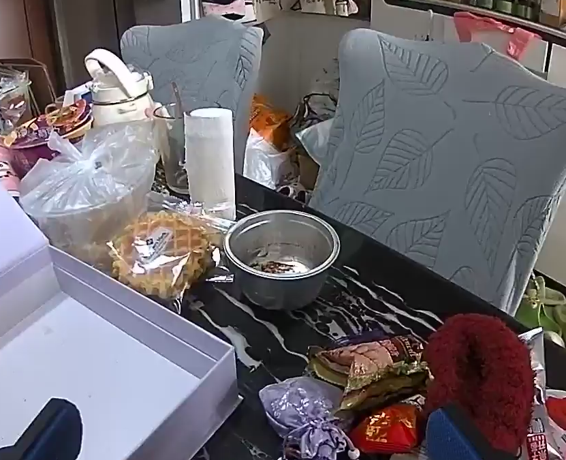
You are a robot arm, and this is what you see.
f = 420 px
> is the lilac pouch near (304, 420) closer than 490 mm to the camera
Yes
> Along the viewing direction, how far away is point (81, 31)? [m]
2.913 m.
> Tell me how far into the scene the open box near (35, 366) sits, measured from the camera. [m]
The open box near (35, 366) sits about 0.288 m away.
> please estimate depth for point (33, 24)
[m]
About 2.964 m.
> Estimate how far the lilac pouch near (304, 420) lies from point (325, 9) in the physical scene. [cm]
Roughly 256.9 cm.
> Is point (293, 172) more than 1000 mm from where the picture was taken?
Yes
